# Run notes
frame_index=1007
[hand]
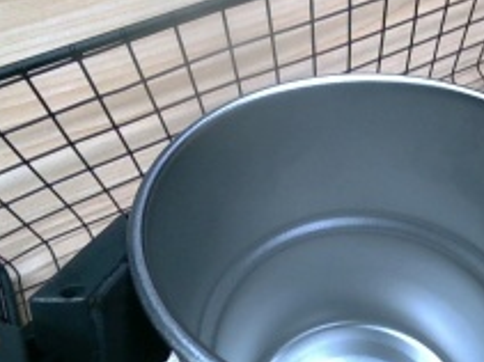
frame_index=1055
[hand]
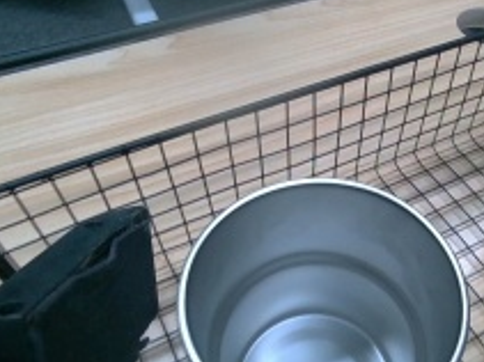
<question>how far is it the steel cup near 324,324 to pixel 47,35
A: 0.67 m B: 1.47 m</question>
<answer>B: 1.47 m</answer>
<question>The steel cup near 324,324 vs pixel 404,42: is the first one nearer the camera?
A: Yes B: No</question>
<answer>A: Yes</answer>
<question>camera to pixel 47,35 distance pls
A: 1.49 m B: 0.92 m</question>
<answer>A: 1.49 m</answer>
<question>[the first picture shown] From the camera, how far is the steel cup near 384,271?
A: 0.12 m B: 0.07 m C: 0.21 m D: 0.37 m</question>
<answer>A: 0.12 m</answer>
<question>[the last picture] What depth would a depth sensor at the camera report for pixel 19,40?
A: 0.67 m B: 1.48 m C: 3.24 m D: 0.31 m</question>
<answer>B: 1.48 m</answer>
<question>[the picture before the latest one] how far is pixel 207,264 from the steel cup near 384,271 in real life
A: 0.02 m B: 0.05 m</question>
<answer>B: 0.05 m</answer>
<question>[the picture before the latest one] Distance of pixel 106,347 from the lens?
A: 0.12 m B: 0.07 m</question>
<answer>B: 0.07 m</answer>
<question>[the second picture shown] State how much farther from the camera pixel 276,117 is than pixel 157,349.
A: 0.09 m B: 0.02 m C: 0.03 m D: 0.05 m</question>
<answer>A: 0.09 m</answer>
